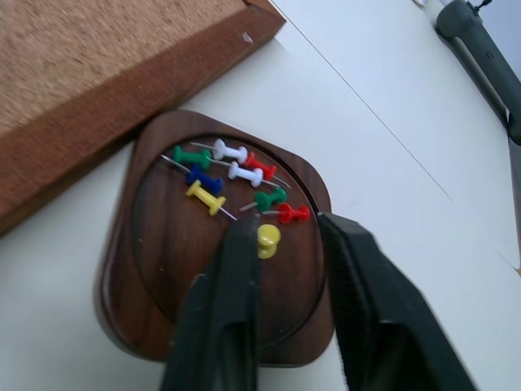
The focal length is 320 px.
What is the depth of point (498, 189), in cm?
35.3
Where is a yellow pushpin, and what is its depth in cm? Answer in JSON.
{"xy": [269, 239], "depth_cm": 12.8}
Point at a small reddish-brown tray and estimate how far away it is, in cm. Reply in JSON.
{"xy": [167, 272], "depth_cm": 10.5}
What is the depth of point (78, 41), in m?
0.112
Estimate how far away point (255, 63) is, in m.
0.183
